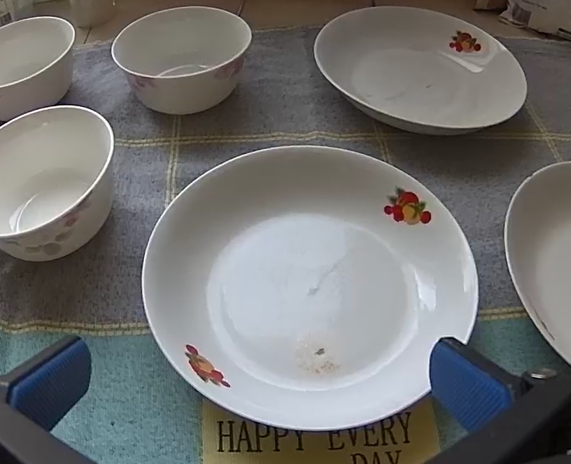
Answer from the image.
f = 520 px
range to the grey checked towel @ (141, 140):
38 cm.
farther one between the spot at (324, 121) and the spot at (53, 326):
The spot at (324, 121).
estimated depth of the spot at (413, 370):
25 cm.
measured depth of the spot at (194, 83):
36 cm.
depth of the spot at (484, 87):
42 cm.
the spot at (398, 289) or the spot at (380, 147) farther away:
The spot at (380, 147).
3D dist the spot at (398, 289) to the spot at (53, 326):
20 cm.
